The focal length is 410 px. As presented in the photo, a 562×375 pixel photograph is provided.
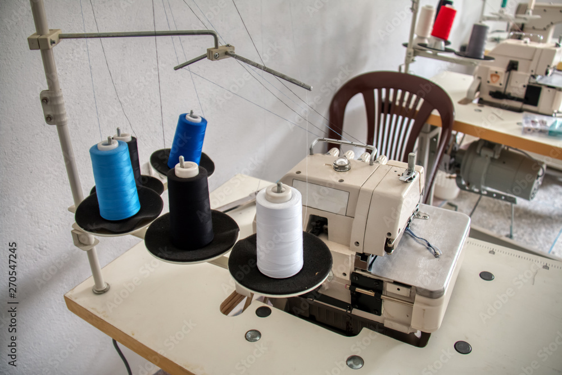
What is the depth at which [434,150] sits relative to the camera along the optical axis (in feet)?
7.91

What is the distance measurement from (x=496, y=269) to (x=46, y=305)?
153 cm

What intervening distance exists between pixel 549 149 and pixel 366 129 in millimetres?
1244

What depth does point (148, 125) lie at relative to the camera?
148 cm

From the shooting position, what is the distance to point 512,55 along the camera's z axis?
2371mm

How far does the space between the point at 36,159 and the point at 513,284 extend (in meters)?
1.52

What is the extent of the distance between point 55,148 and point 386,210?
3.23ft

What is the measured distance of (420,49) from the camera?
245cm

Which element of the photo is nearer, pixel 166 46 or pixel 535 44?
pixel 166 46

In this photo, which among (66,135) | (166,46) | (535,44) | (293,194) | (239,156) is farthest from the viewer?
(535,44)

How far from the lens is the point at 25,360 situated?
138cm

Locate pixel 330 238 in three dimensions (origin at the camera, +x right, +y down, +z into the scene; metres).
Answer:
(0.14, 0.15, 1.18)

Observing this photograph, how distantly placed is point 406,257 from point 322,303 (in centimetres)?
28

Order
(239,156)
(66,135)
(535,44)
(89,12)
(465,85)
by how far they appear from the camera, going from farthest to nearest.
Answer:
(465,85) → (535,44) → (239,156) → (89,12) → (66,135)

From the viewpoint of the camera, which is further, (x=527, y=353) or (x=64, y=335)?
(x=64, y=335)

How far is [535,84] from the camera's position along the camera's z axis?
236 centimetres

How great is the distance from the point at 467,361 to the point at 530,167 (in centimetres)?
151

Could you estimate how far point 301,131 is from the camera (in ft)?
7.59

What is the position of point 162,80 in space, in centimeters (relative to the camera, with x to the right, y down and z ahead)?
(-43, -39, 147)

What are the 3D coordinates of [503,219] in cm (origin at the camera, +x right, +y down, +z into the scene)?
(170, 24, 312)

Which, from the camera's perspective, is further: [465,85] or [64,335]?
[465,85]

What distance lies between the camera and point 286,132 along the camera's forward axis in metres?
2.23

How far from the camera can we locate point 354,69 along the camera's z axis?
2.60m
